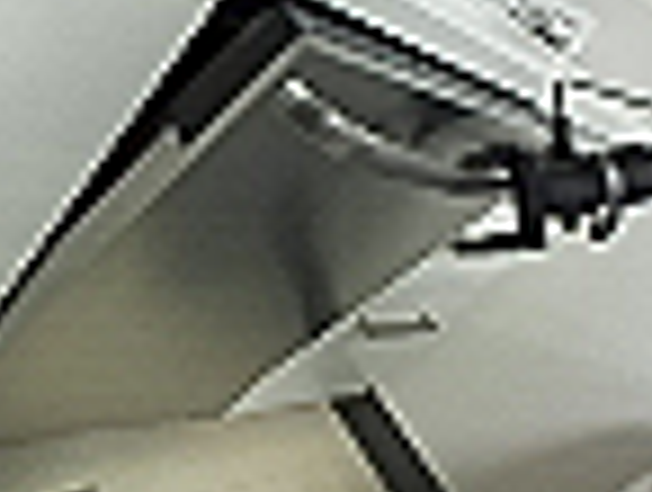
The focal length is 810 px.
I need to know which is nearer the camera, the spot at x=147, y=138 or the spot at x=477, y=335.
the spot at x=147, y=138
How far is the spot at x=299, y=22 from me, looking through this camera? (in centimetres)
66.3cm
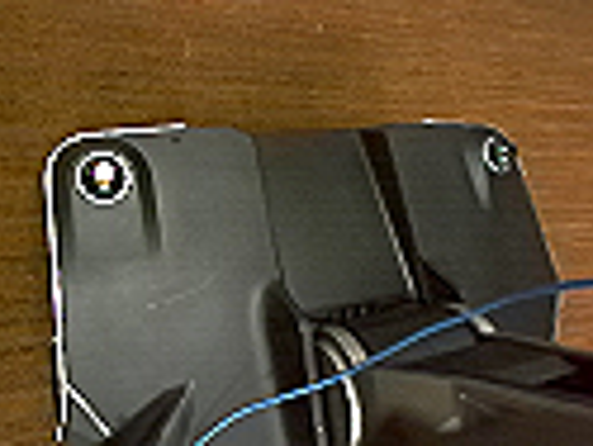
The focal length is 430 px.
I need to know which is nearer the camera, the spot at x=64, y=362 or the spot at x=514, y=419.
the spot at x=514, y=419
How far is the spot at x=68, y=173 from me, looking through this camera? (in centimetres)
41.5cm
